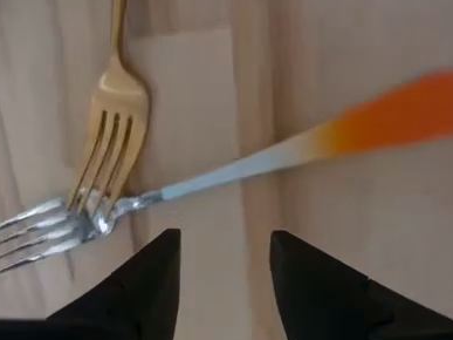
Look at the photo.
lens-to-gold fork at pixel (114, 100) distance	15.3cm
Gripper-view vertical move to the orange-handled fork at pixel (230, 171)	up
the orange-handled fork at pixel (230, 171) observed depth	14.5cm
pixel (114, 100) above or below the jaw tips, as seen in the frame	above
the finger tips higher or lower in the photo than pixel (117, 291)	higher
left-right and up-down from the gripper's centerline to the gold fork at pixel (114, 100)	left by 4.4cm and up by 3.5cm
